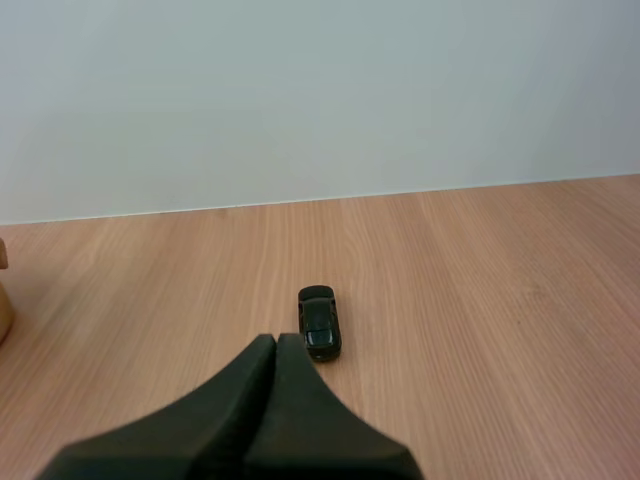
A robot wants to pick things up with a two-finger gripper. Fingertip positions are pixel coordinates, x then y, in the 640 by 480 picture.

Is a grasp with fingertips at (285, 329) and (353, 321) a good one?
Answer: Yes

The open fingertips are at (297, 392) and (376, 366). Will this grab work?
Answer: No

